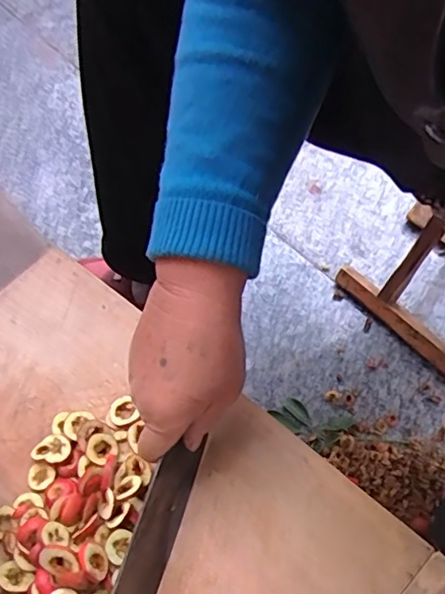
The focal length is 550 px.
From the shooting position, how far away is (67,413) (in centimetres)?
45.5

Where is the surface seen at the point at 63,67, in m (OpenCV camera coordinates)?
(-0.290, -0.396, 1.153)

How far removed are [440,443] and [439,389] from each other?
77mm

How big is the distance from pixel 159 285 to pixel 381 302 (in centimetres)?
44.3

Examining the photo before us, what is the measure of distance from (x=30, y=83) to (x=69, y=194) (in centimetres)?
30.2

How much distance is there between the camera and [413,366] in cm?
71.7

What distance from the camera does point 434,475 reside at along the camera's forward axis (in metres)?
0.617

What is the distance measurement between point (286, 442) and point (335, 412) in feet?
0.875

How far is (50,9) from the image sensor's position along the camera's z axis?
1.279 metres

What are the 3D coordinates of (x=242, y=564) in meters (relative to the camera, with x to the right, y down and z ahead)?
(0.016, 0.200, 0.376)

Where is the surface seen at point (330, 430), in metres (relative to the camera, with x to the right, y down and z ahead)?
(0.137, 0.170, 0.666)

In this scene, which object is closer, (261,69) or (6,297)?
(261,69)

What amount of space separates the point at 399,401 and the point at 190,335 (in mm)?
433

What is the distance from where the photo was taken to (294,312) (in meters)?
0.778

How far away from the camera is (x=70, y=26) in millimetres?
1253

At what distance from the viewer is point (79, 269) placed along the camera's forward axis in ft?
1.808

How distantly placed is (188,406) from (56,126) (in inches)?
32.76

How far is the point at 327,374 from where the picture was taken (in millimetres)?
720

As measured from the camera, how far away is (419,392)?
0.695 meters
